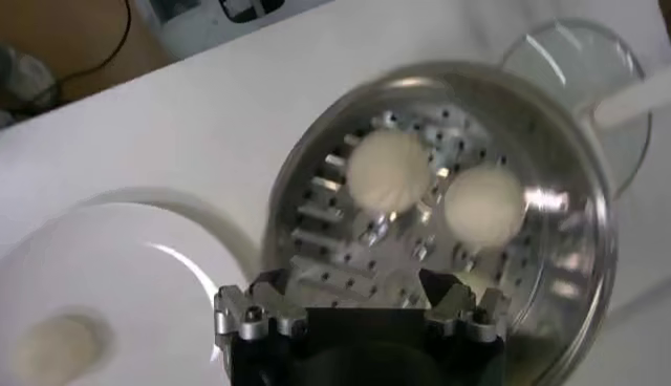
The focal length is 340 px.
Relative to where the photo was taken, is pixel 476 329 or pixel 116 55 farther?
pixel 116 55

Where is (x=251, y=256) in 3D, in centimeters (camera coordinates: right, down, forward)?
(-11.6, 8.1, 44.9)

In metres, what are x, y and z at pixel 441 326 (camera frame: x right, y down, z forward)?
(0.044, 0.057, 0.147)

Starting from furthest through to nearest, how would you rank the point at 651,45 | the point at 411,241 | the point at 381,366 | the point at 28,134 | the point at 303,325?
the point at 651,45 > the point at 28,134 > the point at 411,241 > the point at 303,325 > the point at 381,366

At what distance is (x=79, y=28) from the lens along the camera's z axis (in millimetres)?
1015

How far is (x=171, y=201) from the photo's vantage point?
1.405 ft

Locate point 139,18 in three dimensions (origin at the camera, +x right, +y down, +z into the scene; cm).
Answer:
(-60.0, -52.9, 102.3)

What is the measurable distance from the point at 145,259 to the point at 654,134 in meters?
0.786

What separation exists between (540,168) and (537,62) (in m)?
0.278

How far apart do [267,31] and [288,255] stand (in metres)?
0.300

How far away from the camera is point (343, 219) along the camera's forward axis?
0.318 metres

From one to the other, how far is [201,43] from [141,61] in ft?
0.947

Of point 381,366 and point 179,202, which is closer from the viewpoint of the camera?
point 381,366

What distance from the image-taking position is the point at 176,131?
426mm

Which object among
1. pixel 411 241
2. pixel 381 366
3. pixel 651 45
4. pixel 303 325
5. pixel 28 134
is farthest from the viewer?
pixel 651 45

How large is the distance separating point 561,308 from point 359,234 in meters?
0.203

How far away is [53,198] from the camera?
15.89 inches

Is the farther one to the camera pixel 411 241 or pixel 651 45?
pixel 651 45

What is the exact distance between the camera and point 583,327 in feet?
0.966

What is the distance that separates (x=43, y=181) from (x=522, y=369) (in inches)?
21.90

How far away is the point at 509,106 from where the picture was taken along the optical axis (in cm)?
28.9

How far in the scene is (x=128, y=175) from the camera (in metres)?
0.418

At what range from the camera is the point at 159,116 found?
1.383ft
